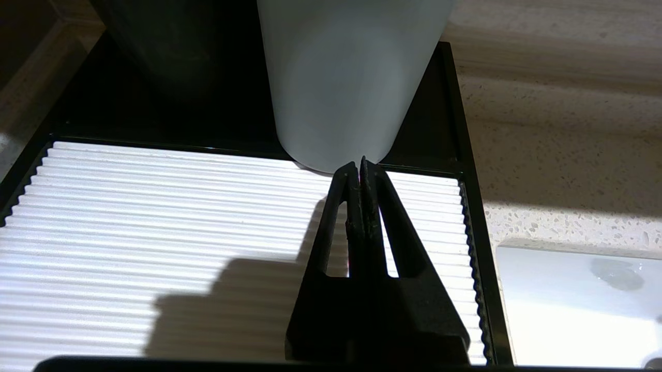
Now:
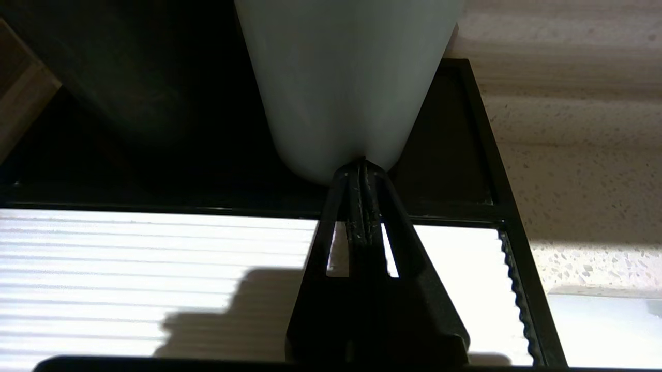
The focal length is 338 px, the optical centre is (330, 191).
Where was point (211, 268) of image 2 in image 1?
[232, 194]
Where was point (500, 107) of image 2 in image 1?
[476, 87]
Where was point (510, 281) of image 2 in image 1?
[462, 217]
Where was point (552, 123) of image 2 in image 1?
[519, 104]
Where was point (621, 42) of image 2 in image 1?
[579, 37]
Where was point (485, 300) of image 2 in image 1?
[441, 228]
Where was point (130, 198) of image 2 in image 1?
[164, 139]
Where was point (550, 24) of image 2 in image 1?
[520, 16]
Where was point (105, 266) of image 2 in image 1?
[148, 189]
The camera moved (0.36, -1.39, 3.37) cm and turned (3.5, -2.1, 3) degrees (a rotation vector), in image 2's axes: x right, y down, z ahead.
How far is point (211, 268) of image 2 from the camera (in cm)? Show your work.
In image 1: (232, 194)
Lens distortion: small
Corrected for the turn = (232, 194) rotated by (-3.5, 2.1, -3) degrees = (246, 219)
Parallax in y = 219 - 268 = -49 px
Pixels from centre = 219 - 191 = 28 px
Depth = (focal length * move down - pixels from centre * move ahead) / parallax = (338 * (-1.39) - 28 * 3.37) / (-49) = (-469.82 - 94.36) / (-49) = -564.18 / (-49) = 11.5 cm
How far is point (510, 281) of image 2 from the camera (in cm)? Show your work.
In image 1: (462, 217)
Lens distortion: small
Corrected for the turn = (462, 217) rotated by (-3.5, 2.1, -3) degrees = (479, 231)
Parallax in y = 231 - 281 = -50 px
Pixels from centre = 231 - 191 = 40 px
Depth = (focal length * move down - pixels from centre * move ahead) / parallax = (338 * (-1.39) - 40 * 3.37) / (-50) = (-469.82 - 134.8) / (-50) = -604.62 / (-50) = 12.1 cm
